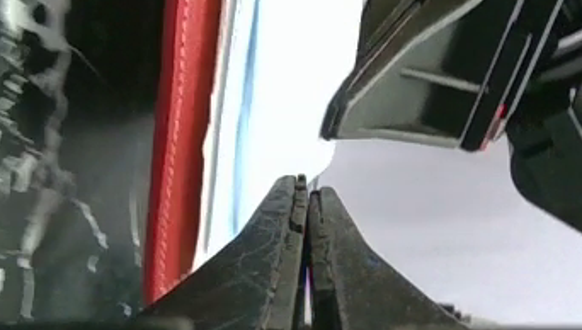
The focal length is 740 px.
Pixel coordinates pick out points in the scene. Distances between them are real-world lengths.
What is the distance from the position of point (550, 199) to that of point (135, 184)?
8.57 inches

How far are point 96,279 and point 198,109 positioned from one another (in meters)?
0.086

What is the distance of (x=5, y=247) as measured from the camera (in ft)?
0.552

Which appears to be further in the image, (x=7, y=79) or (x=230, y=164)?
(x=230, y=164)

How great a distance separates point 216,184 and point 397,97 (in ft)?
0.311

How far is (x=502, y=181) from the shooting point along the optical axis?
0.742 m

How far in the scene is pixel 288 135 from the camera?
0.661 ft

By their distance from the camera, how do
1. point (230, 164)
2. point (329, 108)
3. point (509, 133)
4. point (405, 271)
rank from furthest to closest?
1. point (405, 271)
2. point (509, 133)
3. point (329, 108)
4. point (230, 164)

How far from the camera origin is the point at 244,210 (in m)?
0.191

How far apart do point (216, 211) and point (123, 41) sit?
0.063 m

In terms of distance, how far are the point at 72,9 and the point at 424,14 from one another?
0.384 feet

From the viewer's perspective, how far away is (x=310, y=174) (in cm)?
22.5

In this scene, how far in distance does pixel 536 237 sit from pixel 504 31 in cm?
54.2

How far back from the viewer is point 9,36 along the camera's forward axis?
0.150 metres

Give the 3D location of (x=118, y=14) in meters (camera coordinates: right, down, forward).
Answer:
(-0.048, -0.042, 0.203)

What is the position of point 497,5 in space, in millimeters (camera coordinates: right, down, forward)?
(76, -58, 263)

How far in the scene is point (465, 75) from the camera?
271 millimetres

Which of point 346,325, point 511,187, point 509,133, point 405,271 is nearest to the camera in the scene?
point 346,325

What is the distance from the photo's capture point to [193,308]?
86 millimetres

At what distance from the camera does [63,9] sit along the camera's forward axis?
0.171m

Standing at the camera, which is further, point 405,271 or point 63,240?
point 405,271

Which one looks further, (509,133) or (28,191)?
(509,133)

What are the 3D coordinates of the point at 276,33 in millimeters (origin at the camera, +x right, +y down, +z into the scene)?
(-3, -32, 176)
